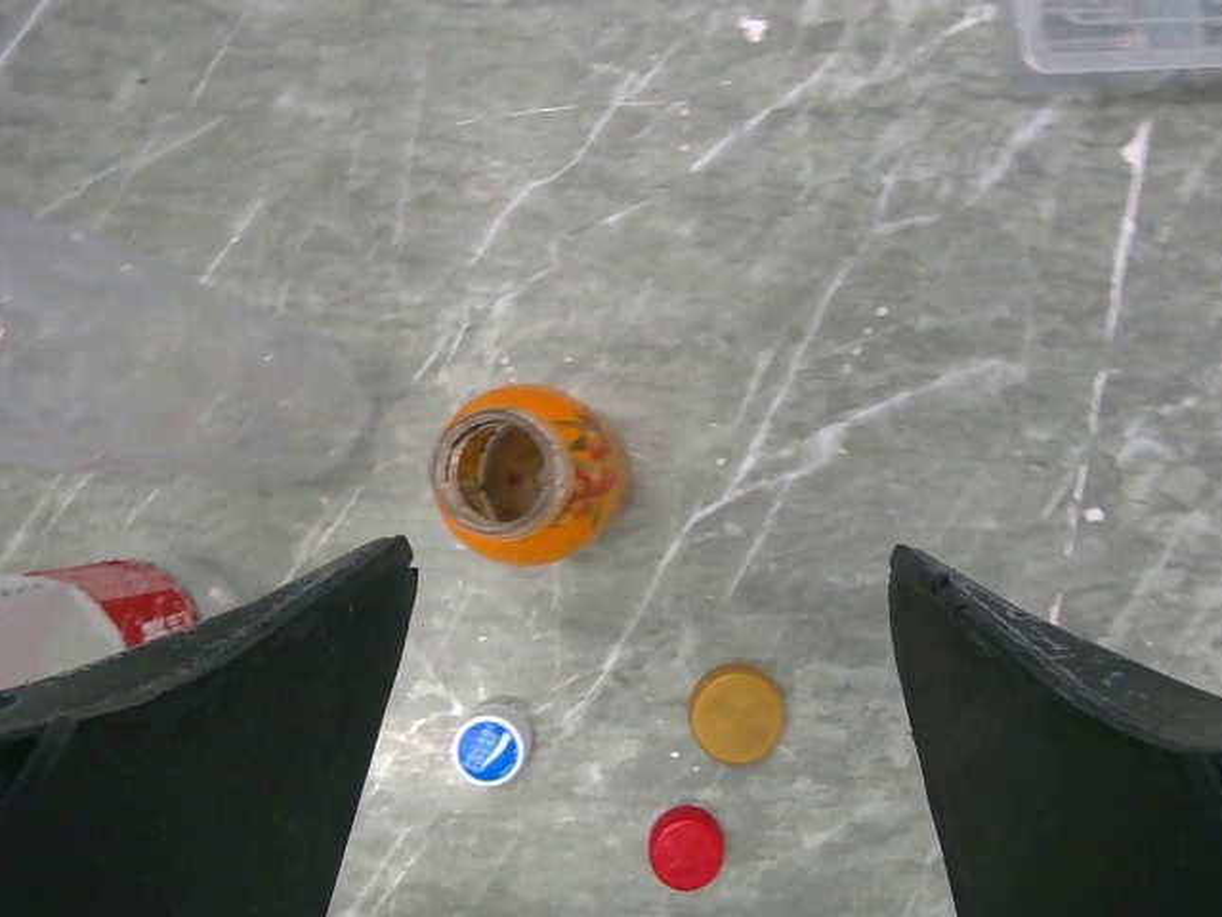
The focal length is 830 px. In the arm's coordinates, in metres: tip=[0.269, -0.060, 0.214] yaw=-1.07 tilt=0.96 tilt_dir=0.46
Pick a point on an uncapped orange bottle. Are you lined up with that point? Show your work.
Uncapped orange bottle: pixel (526, 476)
Where the gripper would land if lowered vertically: (639, 538)
Error right in the picture ≈ -0.035 m
Error up in the picture ≈ 0.021 m
Picture right, in the arm's axes = (cos(yaw), sin(yaw)) = (cos(-1.07), sin(-1.07)) = (0.480, -0.877)
Picture up, in the arm's axes = (-sin(yaw), cos(yaw)) = (0.877, 0.480)
Move = error right × picture right + error up × picture up = -0.035 × (0.480, -0.877) + 0.021 × (0.877, 0.480) = (0.002, 0.041) m
Target = tip + move = (0.269, -0.060) + (0.002, 0.041) = (0.271, -0.019) m
Length of the move = √(0.002² + 0.041²) = 0.041 m
Lined up (within 0.02 m)? 0.041 ≥ 0.02, so no
